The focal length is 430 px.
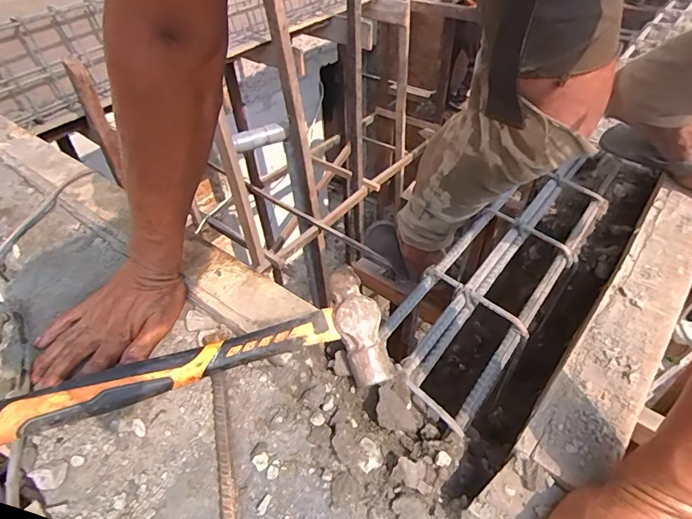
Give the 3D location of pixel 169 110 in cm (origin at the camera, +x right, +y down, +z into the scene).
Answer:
(-14.0, -11.8, 33.5)

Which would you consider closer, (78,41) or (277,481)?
(277,481)

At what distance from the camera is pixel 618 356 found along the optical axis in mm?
399

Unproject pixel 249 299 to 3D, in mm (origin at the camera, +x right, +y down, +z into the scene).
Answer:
(-107, 44, 470)

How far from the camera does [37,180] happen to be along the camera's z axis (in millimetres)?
655

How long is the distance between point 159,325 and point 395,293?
668 mm

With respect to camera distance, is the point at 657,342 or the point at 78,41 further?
the point at 78,41

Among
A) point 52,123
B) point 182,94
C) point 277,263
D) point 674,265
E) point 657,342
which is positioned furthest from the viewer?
point 277,263

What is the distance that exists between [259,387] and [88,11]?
6.669 feet

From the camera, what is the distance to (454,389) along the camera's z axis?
780 millimetres

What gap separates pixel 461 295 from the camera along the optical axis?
0.518 m

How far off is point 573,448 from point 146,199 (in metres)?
0.422

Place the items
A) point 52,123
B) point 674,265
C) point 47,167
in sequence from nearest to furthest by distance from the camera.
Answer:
point 674,265 → point 47,167 → point 52,123

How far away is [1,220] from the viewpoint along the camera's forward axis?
625 millimetres

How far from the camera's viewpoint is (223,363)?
1.293 ft

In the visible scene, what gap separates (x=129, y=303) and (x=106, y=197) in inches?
9.70

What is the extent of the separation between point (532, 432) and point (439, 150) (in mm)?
362

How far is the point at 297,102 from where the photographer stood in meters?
2.427

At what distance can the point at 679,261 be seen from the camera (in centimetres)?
48.9

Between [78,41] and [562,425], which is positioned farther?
[78,41]

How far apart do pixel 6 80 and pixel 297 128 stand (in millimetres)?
1363

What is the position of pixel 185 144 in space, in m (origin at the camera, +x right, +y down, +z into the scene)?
(-0.138, -0.099, 0.362)

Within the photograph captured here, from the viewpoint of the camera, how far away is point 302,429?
14.72 inches
